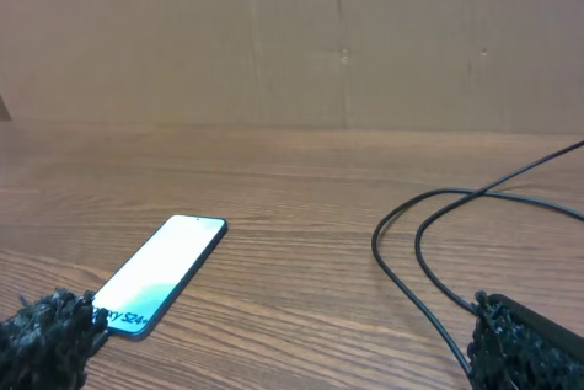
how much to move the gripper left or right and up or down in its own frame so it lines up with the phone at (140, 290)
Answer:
It's 0.133 meters to the left and 0.181 meters down in the gripper's frame.
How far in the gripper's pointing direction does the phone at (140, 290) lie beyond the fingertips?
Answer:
0.208 meters from the fingertips.
